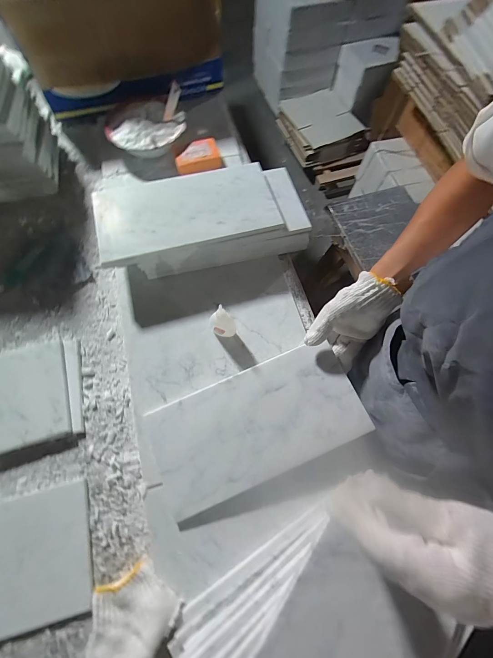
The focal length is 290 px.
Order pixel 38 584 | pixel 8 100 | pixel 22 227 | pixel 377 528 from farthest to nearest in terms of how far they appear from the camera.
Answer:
pixel 22 227 > pixel 8 100 > pixel 38 584 > pixel 377 528

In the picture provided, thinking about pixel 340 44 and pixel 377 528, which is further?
pixel 340 44

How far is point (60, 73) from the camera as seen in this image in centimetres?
74.1

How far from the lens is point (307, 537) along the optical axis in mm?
353

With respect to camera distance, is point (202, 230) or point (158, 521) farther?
point (202, 230)

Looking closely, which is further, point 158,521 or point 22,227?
point 22,227

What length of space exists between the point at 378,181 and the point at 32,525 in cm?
143.9

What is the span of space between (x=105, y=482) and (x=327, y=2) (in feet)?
7.74

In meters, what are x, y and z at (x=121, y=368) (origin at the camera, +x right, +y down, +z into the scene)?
(-0.209, 0.066, 0.481)

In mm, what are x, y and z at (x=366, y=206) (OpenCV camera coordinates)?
(342, -348, 821)

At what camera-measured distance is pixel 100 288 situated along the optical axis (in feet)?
1.76

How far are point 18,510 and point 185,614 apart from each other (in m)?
0.27

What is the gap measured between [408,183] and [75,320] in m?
1.24

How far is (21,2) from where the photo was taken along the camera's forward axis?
59.4 cm

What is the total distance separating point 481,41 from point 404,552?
1.27 metres

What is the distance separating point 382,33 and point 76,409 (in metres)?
2.30

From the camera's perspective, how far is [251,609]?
0.32 metres

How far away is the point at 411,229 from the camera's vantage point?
14.47 inches

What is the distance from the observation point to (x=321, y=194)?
1658 mm

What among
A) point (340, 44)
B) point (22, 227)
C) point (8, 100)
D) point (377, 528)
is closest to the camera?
point (377, 528)

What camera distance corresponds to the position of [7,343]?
49.5 cm

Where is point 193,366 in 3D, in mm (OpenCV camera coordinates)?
(-87, 61, 474)

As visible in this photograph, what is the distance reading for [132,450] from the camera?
17.12 inches
